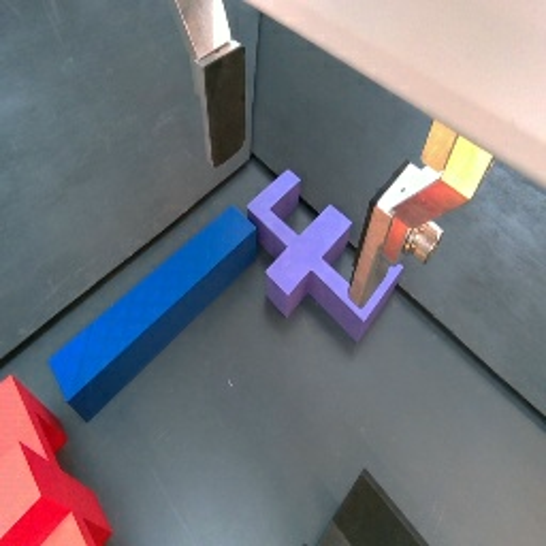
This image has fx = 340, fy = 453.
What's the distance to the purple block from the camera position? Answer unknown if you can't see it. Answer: 33.0 cm
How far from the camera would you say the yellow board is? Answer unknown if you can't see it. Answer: unknown
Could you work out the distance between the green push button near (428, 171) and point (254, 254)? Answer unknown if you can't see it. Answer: unknown
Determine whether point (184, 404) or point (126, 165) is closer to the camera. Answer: Point (184, 404)
